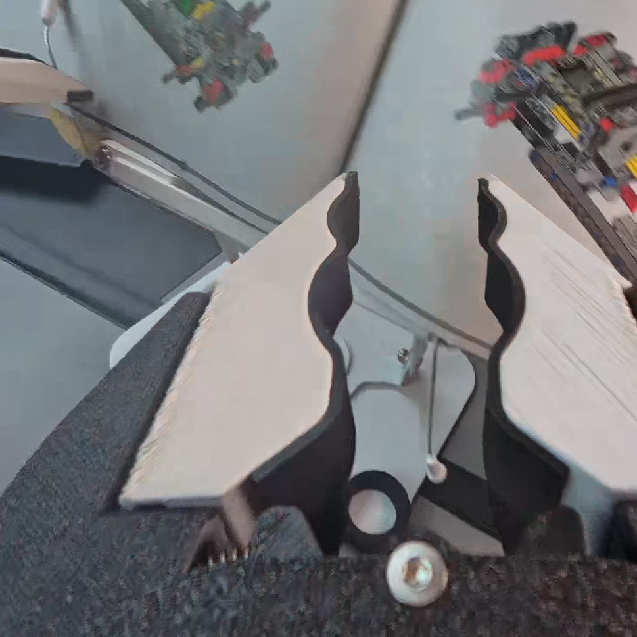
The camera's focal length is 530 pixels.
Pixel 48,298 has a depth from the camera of 431 mm.
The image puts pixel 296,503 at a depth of 76 mm.
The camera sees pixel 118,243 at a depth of 476 mm.
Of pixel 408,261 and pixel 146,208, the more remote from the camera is pixel 146,208.
